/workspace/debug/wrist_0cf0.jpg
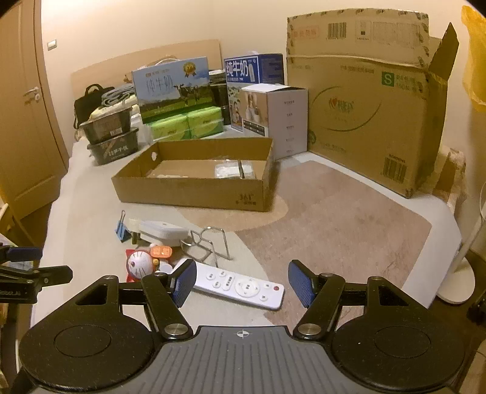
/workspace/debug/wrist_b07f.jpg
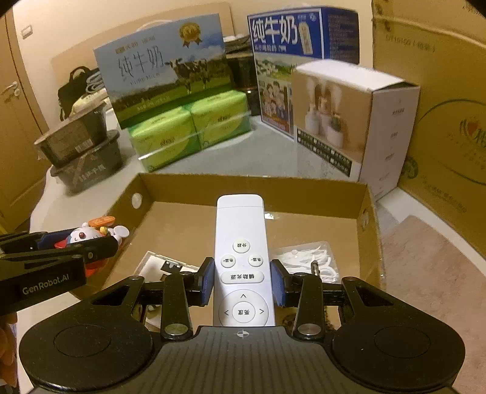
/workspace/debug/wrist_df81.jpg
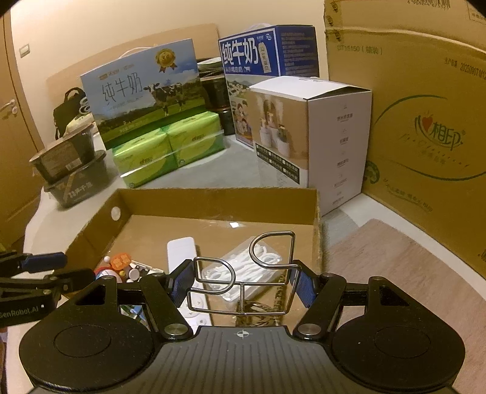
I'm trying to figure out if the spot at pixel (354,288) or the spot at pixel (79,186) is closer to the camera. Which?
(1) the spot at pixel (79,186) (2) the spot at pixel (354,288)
2

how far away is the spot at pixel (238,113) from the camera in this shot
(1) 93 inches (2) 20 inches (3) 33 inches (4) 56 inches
2

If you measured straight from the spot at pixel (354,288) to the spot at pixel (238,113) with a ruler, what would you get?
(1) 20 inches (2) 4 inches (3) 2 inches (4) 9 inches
1

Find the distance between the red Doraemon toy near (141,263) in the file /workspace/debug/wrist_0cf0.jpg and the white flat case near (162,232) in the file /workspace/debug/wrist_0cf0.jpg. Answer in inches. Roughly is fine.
2 inches

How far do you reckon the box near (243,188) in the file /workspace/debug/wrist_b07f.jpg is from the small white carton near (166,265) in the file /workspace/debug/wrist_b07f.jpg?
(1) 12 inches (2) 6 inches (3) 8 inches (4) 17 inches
2

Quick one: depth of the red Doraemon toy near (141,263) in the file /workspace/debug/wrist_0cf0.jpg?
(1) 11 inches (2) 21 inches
1

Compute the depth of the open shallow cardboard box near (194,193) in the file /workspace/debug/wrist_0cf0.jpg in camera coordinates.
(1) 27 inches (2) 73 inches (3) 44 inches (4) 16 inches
4

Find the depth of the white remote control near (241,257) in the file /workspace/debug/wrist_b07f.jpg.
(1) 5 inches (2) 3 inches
1

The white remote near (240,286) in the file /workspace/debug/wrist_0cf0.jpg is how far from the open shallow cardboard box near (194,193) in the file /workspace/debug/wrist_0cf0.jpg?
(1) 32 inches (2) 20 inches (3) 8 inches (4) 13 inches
3

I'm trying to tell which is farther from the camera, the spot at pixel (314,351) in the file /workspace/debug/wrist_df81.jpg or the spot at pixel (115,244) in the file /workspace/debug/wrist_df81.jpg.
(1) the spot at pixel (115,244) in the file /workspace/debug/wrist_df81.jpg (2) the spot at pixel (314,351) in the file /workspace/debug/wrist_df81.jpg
1

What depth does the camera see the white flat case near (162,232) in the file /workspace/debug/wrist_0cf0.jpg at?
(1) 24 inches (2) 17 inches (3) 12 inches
3

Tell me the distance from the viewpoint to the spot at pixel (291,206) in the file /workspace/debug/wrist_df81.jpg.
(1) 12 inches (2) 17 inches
1

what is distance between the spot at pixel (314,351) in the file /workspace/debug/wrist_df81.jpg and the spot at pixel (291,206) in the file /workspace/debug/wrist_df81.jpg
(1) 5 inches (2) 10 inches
2

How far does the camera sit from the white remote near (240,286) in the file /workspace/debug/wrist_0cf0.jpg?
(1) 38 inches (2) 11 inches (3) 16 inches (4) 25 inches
2

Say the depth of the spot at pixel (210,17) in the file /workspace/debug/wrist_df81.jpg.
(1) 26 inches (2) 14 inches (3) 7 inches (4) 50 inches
4

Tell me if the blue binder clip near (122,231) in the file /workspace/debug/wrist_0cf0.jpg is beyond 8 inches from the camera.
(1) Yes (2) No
1

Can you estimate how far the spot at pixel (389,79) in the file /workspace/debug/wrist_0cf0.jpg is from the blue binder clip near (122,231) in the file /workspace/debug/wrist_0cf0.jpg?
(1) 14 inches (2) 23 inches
2

